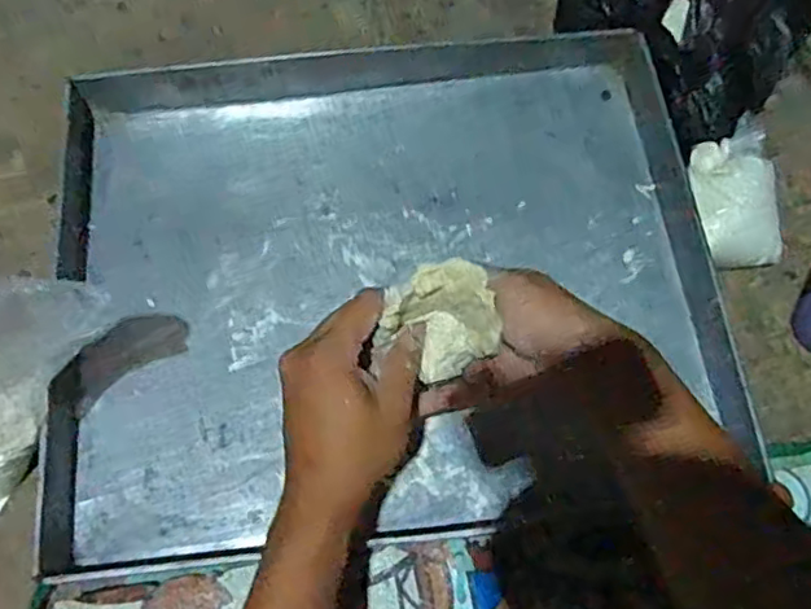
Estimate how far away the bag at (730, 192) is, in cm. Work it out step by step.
Edge pixels: (740, 119), (780, 259)
True size ≈ 12.5 cm
Size in pixels = √((780 − 740)² + (259 − 119)²) = 146 px
Focal length ≈ 730 px
Depth = focal length × true size / size in pixels = 730 × 12.5 / 146 = 62.5 cm
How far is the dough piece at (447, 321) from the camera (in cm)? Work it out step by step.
Edge pixels: (373, 335), (502, 334)
True size ≈ 7.6 cm
Size in pixels = √((502 − 373)² + (335 − 334)²) = 129 px
Depth = focal length × true size / size in pixels = 730 × 7.6 / 129 = 43.0 cm
